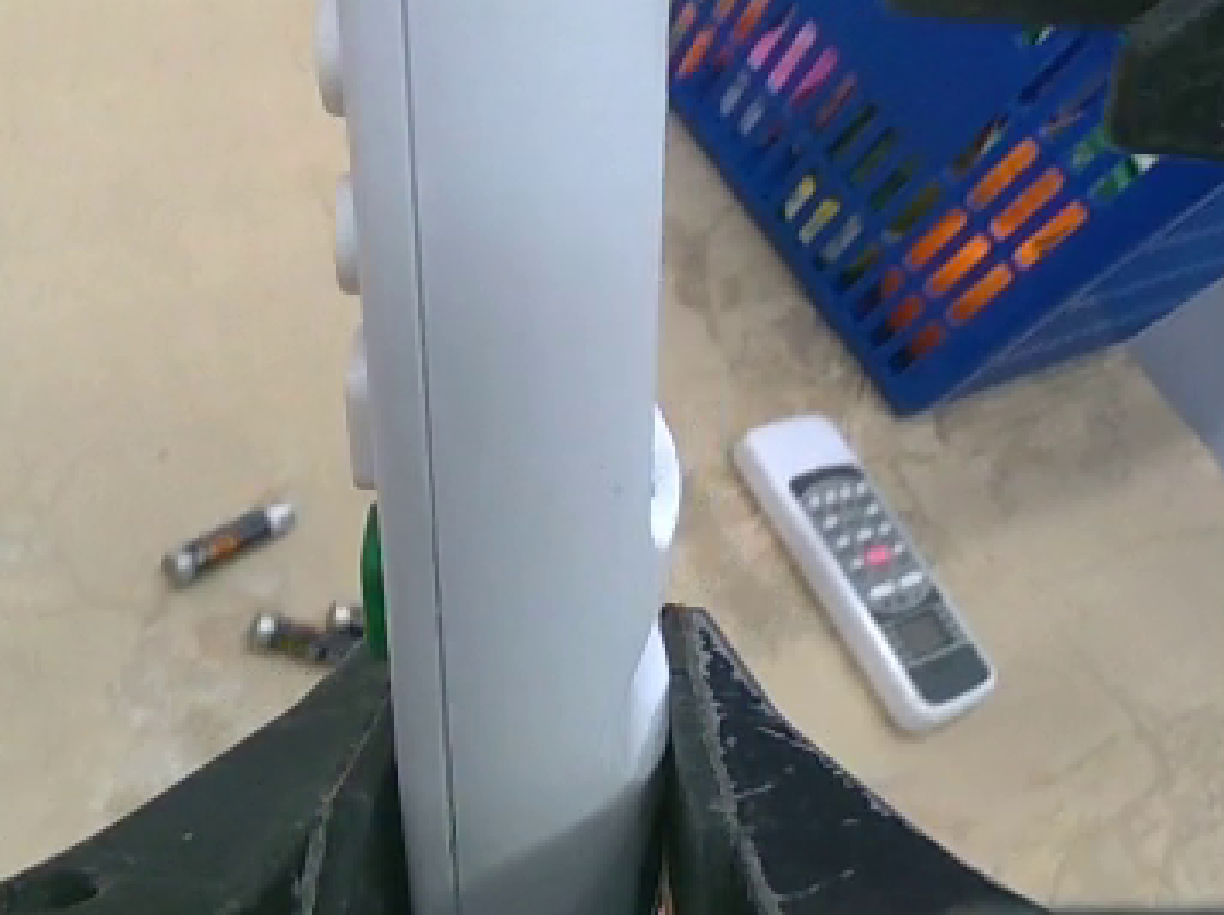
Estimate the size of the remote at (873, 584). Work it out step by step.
True size: about 13.2 cm
Edges: (772, 426), (957, 715)
Apparent size = sqrt((957 - 772)^2 + (715 - 426)^2) = 343 px
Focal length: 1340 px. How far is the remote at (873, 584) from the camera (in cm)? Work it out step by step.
Distance from the camera = focal length * true size / apparent size = 1340 * 13.2 / 343 = 51.6 cm
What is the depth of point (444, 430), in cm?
7.9
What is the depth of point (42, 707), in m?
0.344
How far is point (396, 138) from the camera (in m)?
0.071
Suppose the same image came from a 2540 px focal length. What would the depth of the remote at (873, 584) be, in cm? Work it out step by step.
Distance from the camera = focal length * true size / apparent size = 2540 * 13.2 / 343 = 97.7 cm
